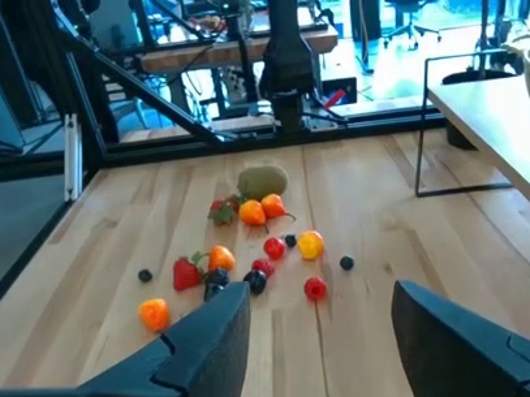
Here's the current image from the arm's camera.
- In this image, how far are the gripper's fingertips from the dark berry @ (259, 280)? A rough figure will do.
- around 335 millimetres
